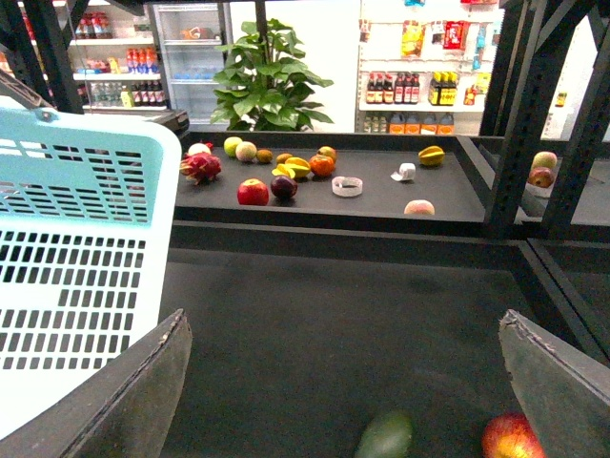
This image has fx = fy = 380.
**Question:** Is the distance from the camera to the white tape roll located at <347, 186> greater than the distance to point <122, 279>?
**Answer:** yes

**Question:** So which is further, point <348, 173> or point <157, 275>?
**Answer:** point <348, 173>

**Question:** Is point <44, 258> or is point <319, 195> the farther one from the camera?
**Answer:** point <319, 195>

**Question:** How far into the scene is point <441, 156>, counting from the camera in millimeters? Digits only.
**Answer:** 1360

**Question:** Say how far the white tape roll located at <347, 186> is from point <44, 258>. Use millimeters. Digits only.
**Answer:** 895

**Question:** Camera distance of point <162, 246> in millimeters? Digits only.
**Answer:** 316

